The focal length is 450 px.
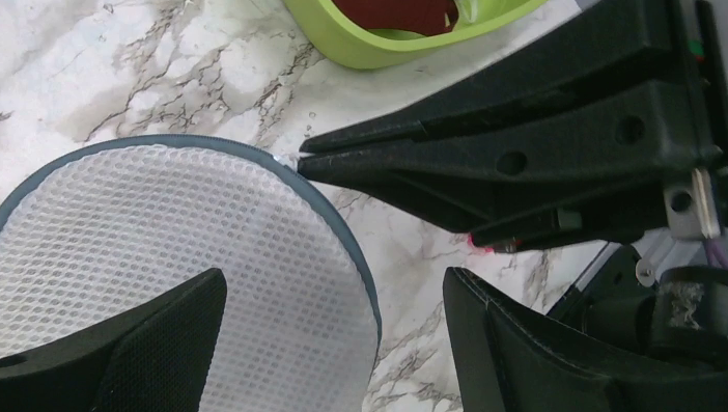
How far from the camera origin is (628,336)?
379mm

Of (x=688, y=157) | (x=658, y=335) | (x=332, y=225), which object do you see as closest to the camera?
(x=688, y=157)

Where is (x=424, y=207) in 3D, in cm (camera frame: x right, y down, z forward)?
(2.5, 0.1, 19.0)

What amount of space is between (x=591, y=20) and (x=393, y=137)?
0.07 meters

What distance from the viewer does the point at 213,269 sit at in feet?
0.45

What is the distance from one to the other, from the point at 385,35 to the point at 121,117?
22.9cm

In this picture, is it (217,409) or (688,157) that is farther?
(217,409)

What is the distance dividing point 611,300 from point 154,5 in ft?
1.50

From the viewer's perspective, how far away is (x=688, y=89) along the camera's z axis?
0.12 meters

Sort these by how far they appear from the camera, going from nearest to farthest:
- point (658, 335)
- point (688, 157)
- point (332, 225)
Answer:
point (688, 157) < point (332, 225) < point (658, 335)

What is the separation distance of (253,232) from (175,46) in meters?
0.24

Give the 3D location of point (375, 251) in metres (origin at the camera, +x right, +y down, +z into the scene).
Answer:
(0.009, 0.038, 0.368)

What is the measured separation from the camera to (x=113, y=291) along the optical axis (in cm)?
16.5

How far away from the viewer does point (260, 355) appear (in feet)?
0.57

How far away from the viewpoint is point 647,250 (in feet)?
1.59

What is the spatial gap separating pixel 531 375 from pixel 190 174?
0.433 feet

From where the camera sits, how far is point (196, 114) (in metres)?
0.33

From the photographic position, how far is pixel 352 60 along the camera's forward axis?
0.37 m

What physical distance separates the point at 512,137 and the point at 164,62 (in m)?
0.29

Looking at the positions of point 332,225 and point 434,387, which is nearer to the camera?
point 332,225

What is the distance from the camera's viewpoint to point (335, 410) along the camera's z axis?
18.0cm

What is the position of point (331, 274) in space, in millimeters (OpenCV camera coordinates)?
(-12, 26, 169)

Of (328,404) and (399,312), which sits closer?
(328,404)
